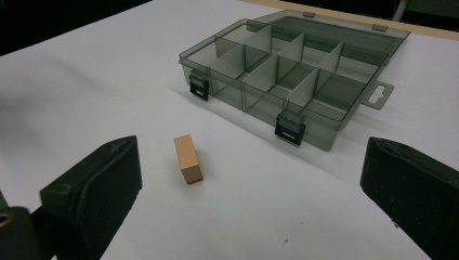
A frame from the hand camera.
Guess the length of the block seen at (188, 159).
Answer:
~1.6 inches
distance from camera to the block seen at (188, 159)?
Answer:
~7.5 inches
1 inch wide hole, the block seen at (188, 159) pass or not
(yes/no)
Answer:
yes
